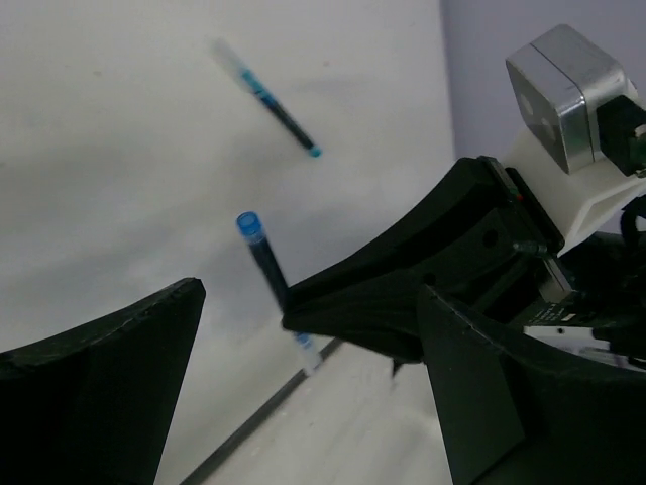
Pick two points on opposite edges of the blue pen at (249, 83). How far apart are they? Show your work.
Physical span: about 13.4 cm
Edge pixels: (214, 43), (313, 156)
Span in pixels = sqrt((313 - 214)^2 + (156 - 43)^2) = 150 px
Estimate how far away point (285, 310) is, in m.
0.209
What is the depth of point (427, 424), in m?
0.662
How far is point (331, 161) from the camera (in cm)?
42.1
